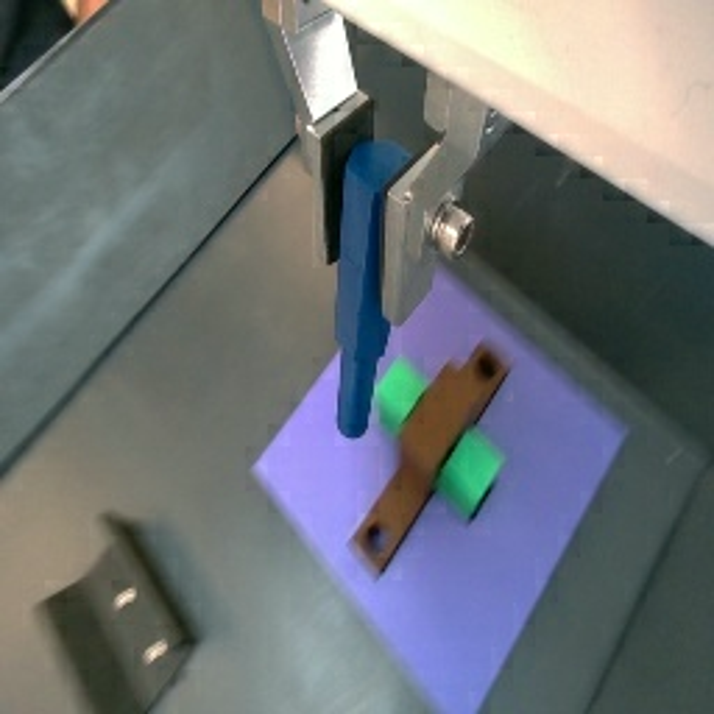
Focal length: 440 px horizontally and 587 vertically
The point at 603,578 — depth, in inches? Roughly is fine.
It's 15 in away.
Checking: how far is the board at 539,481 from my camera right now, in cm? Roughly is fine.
I'd estimate 36 cm.
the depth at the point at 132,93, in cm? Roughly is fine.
Roughly 50 cm from the viewpoint.
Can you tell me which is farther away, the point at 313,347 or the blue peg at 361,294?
It's the point at 313,347.
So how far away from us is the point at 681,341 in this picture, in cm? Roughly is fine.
I'd estimate 37 cm.
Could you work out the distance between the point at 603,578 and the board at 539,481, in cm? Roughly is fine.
Roughly 10 cm in a straight line.
